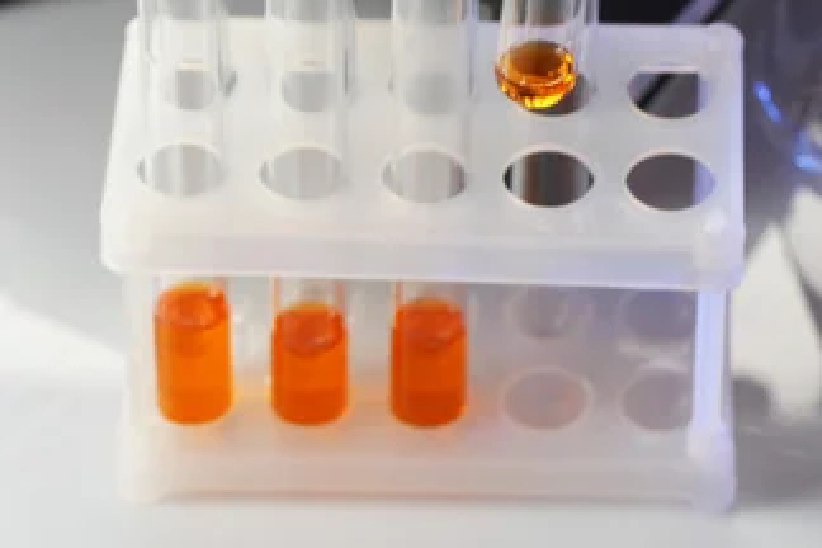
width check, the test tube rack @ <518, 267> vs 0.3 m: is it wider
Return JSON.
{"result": false}

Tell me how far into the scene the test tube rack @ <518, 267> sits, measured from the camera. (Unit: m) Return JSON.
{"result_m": 0.780}

